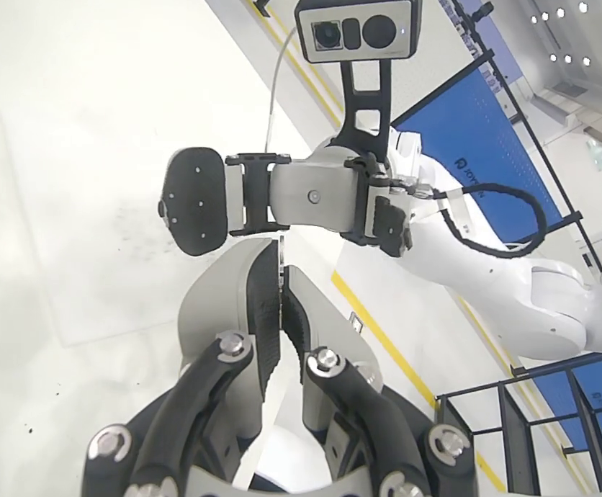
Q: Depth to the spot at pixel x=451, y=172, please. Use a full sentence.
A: The spot at pixel x=451, y=172 lies at roughly 3.14m from the camera.
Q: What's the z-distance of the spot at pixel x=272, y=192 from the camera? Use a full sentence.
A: The distance between the lens and the spot at pixel x=272, y=192 is 0.22m.
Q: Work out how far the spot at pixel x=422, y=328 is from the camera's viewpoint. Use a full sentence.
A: The camera sees the spot at pixel x=422, y=328 at a depth of 2.67m.
